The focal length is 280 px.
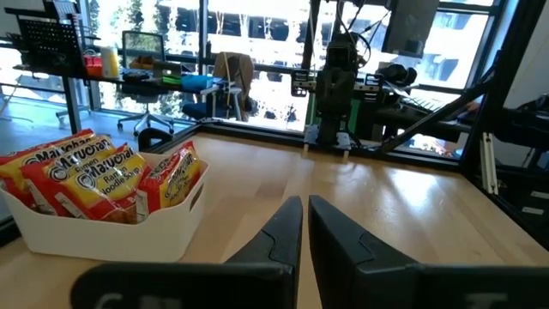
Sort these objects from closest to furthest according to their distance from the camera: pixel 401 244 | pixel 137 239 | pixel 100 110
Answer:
pixel 137 239
pixel 401 244
pixel 100 110

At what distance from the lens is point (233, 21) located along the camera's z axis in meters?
3.189

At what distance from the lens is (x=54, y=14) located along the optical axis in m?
1.883

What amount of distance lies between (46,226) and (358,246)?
0.364m

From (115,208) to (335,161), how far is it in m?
0.521

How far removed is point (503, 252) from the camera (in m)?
0.419

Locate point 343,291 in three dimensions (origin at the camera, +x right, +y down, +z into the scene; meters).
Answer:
(0.016, 0.031, 0.065)

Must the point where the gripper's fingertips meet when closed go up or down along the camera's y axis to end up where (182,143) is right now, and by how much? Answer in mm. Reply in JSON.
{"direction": "up", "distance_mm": 54}

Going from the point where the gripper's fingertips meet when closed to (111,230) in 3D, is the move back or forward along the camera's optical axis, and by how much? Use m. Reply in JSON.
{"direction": "forward", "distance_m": 0.187}

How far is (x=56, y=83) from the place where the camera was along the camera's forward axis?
3.237m

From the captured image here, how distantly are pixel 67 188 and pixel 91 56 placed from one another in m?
2.306

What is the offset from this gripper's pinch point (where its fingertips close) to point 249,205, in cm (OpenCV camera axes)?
(-5.7, 6.2, 35.7)

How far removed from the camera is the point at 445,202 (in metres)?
0.554

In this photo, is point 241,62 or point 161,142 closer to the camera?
point 161,142

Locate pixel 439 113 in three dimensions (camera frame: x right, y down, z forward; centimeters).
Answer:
(41.9, -11.3, 71.0)

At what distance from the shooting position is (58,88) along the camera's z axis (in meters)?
3.251

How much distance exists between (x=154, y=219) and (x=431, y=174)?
0.658 meters

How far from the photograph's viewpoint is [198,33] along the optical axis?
3288 mm

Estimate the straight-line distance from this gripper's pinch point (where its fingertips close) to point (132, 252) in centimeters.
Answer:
27.8

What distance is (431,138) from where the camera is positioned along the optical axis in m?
1.046

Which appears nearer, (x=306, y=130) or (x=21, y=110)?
(x=306, y=130)

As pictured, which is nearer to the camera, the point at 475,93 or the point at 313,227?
the point at 313,227

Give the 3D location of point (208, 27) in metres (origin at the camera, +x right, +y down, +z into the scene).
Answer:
(-0.811, -1.525, 3.253)

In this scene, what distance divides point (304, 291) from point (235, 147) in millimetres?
475

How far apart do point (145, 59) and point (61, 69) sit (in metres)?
1.220

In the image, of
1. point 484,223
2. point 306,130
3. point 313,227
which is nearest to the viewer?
point 313,227

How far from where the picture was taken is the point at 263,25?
3149mm
